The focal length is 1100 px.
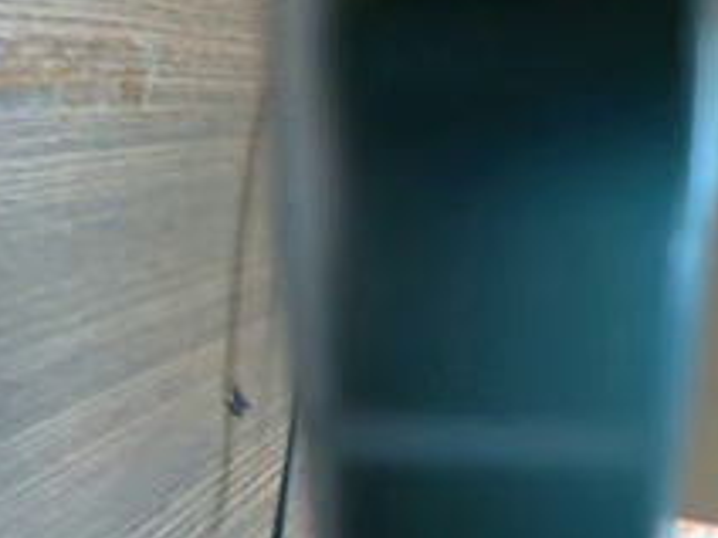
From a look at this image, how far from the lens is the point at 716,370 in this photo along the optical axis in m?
0.948

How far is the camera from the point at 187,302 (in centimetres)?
33.0

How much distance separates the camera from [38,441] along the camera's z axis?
0.891ft

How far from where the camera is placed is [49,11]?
0.803ft

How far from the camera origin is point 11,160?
0.244 meters

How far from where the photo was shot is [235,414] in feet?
1.234

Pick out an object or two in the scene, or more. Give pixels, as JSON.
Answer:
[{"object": "phone", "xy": [502, 258]}]

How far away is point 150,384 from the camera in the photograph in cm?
31.7

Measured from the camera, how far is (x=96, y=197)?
0.902ft
